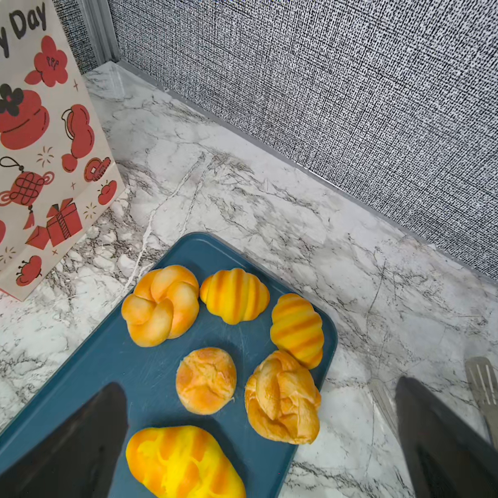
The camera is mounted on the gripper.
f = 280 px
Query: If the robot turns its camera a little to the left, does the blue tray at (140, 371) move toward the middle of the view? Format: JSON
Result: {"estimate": "yes"}
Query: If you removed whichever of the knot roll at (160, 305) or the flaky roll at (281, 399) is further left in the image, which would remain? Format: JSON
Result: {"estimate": "the flaky roll"}
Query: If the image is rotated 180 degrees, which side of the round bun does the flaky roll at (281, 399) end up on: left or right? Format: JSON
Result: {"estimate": "left"}
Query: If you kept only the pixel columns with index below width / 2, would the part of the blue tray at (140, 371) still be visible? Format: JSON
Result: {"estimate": "yes"}
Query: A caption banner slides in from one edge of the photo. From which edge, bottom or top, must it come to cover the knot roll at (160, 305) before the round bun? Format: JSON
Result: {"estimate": "top"}
